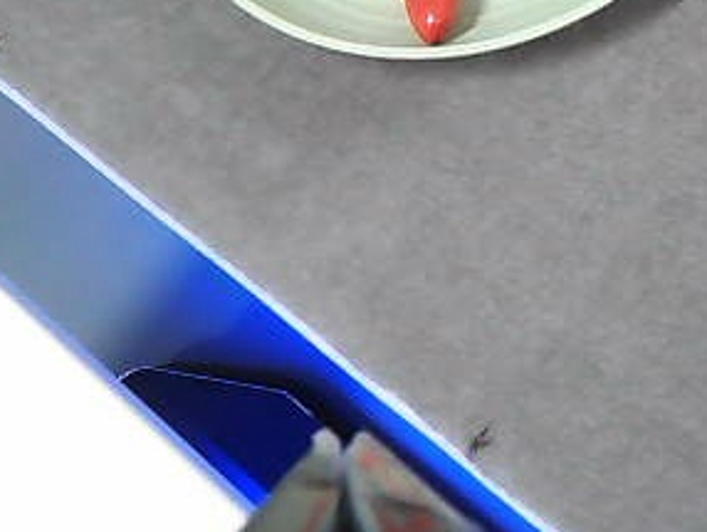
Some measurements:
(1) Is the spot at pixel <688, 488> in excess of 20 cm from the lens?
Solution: Yes.
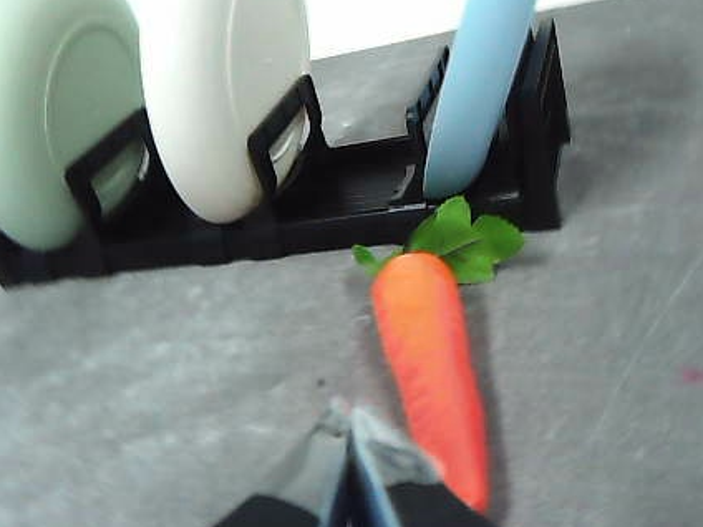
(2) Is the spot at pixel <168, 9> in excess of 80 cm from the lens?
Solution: No.
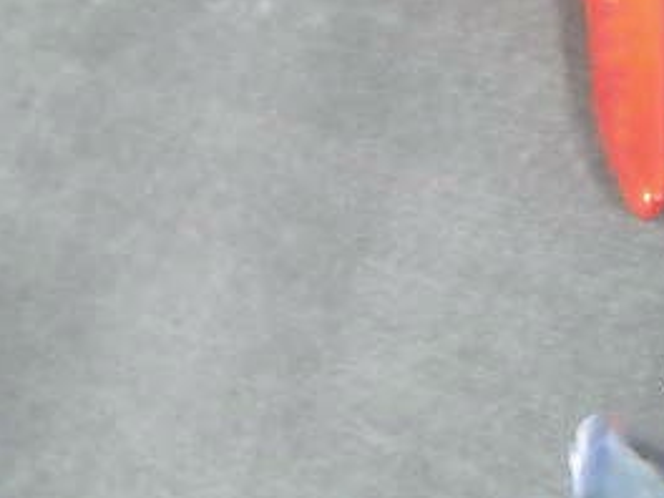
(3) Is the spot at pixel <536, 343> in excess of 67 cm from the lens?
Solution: No.
